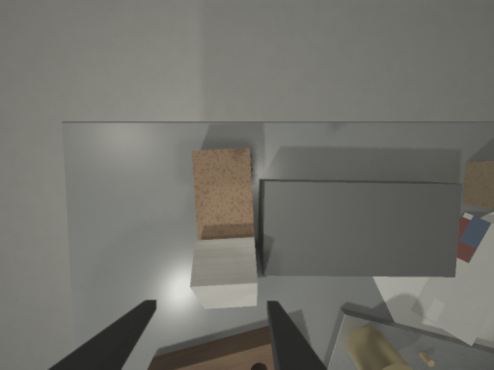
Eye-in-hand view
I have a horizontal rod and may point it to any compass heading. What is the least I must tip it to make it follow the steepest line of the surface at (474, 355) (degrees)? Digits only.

0

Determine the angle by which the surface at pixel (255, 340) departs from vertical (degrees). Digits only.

0

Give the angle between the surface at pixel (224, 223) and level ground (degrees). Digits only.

0

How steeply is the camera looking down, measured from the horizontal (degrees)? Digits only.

86

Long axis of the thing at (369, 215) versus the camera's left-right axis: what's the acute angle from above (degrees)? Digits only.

1

